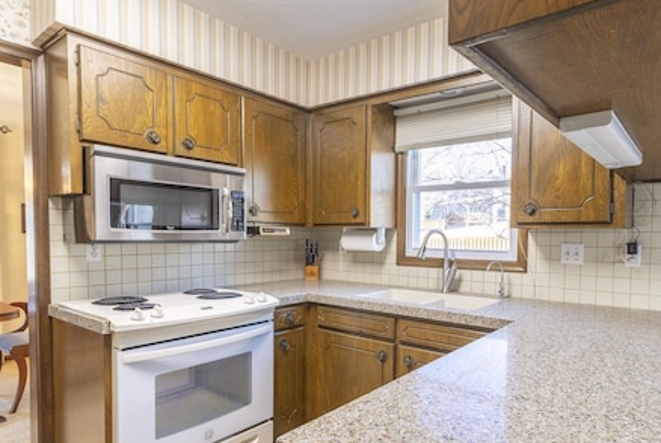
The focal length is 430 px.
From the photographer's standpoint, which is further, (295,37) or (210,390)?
(295,37)

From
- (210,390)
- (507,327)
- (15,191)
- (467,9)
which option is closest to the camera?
(467,9)

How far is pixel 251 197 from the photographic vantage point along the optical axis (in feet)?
8.90

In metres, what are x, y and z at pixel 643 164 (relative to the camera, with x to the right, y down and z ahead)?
(1.15, -0.21, 1.47)

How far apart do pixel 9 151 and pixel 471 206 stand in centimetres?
440

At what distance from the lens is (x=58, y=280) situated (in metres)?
2.24

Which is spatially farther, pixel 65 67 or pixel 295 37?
pixel 295 37

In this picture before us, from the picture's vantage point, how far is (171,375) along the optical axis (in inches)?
76.8

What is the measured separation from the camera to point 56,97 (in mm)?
2201

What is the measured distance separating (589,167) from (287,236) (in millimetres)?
2148

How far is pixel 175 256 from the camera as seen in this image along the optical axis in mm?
2682

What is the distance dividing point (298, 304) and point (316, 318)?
0.14m

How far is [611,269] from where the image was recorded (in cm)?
200

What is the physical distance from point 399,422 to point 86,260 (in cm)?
208

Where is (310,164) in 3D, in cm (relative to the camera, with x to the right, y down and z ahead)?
(-12, -38, 305)

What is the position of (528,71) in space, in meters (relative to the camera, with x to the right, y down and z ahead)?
(0.33, -0.25, 0.70)

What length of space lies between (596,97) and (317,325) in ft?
6.66

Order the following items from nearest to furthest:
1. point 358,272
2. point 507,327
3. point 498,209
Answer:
point 507,327
point 498,209
point 358,272

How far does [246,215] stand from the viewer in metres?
2.65

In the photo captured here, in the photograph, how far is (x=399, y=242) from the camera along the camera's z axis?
114 inches

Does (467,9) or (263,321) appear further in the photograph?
(263,321)

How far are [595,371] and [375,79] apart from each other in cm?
218

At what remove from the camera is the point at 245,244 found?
306 centimetres
